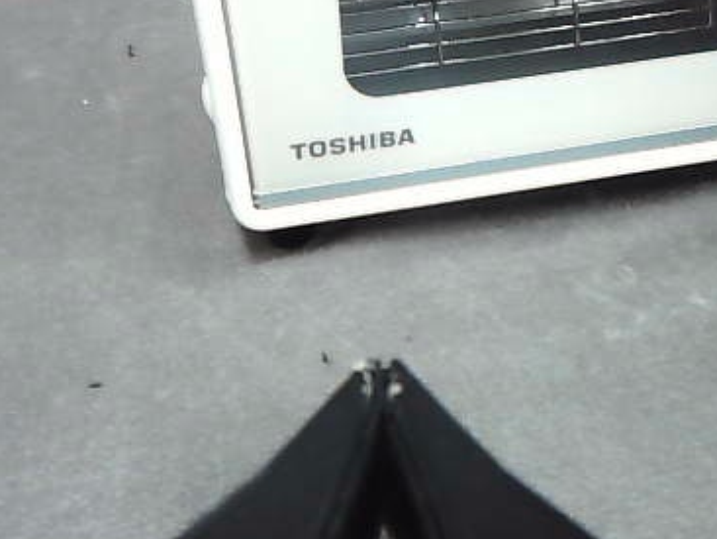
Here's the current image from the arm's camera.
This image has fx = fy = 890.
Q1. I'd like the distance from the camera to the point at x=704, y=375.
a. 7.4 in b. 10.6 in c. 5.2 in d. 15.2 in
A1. b

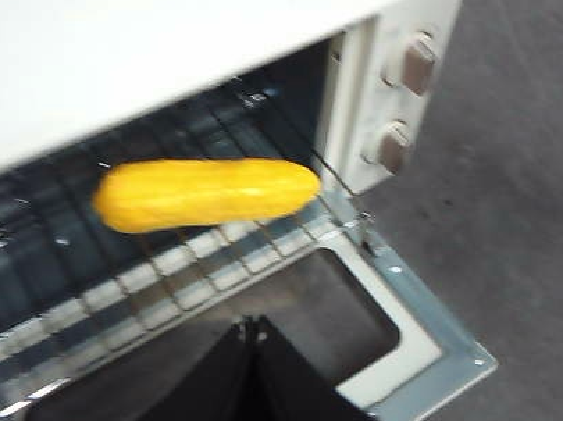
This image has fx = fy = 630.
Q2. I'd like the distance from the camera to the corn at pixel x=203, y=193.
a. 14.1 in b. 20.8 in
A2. a

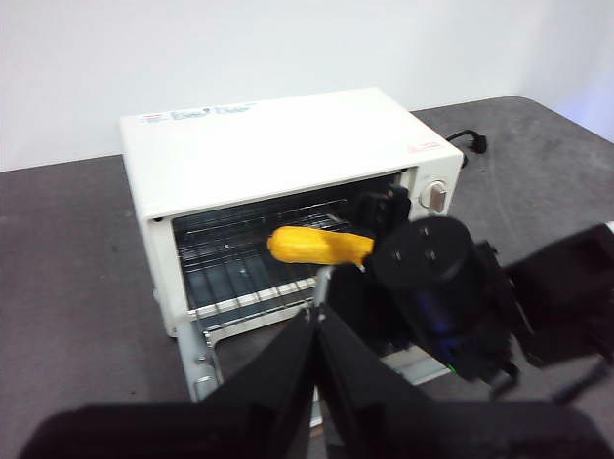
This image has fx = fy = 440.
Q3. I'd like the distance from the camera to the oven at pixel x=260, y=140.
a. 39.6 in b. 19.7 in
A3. b

